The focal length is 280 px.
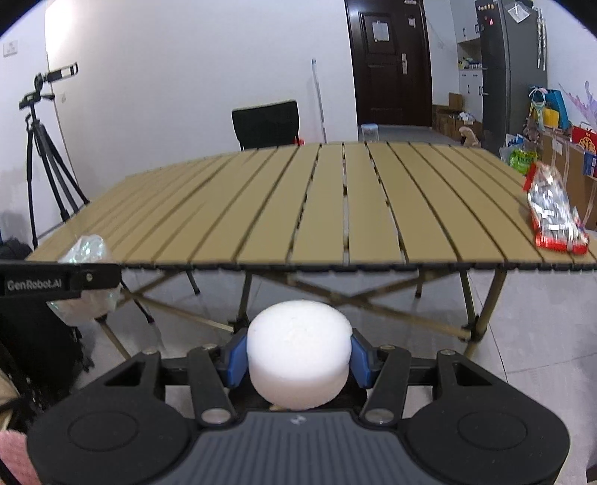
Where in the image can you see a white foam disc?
[299, 353]

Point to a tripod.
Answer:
[45,157]

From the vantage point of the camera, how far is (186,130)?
5.980 ft

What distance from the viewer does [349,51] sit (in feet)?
4.44

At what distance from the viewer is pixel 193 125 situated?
5.895ft

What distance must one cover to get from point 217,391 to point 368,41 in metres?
4.33

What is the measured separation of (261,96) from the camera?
1626 mm

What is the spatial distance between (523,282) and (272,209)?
104.1 cm

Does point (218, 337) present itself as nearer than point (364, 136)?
Yes

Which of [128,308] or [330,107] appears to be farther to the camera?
[330,107]

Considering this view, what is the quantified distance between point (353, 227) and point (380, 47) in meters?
4.09

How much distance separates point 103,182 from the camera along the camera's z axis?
2.20m

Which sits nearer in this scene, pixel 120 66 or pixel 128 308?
pixel 128 308

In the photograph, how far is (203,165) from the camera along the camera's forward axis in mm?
698

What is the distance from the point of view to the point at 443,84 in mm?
2943

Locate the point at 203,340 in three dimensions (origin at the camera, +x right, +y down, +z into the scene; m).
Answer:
(-0.315, 0.231, 0.847)

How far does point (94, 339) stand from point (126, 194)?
667mm

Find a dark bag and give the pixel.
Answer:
(34,336)

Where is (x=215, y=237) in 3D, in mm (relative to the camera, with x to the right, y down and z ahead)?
(-109, -41, 344)

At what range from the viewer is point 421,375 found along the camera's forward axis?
87mm
